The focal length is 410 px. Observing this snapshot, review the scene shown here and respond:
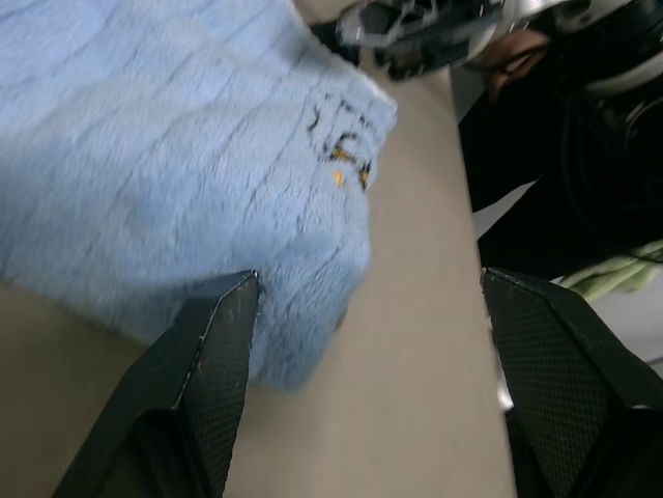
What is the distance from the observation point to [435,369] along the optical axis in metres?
0.186

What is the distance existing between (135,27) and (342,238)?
94 mm

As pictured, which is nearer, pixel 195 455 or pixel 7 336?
pixel 195 455

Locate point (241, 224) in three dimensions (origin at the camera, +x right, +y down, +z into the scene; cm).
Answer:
(-2.2, -0.7, 10.0)

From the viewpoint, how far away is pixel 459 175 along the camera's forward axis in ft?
1.056

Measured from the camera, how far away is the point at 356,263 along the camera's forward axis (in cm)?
11.1

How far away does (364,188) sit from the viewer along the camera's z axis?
5.57 inches

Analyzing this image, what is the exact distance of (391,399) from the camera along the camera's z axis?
16.0cm

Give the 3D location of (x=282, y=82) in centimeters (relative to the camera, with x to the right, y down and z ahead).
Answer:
(-1.9, -6.5, 15.6)

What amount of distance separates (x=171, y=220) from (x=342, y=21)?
0.126 m

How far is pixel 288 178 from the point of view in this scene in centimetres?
11.4

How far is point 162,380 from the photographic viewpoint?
0.060 meters

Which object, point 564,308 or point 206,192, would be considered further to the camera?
point 206,192

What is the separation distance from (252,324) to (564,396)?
0.064 metres

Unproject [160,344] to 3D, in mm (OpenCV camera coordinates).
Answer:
(-28, 15, 66)

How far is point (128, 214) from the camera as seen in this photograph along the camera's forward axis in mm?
91

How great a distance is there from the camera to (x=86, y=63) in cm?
10.8

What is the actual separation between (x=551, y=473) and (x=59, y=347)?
0.103 meters

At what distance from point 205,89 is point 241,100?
11mm

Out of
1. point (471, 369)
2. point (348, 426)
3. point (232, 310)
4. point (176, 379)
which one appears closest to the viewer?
point (176, 379)

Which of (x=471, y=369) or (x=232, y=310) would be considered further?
(x=471, y=369)

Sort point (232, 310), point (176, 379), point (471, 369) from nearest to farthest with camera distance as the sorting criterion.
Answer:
point (176, 379) → point (232, 310) → point (471, 369)

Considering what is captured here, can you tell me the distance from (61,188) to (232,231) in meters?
0.037
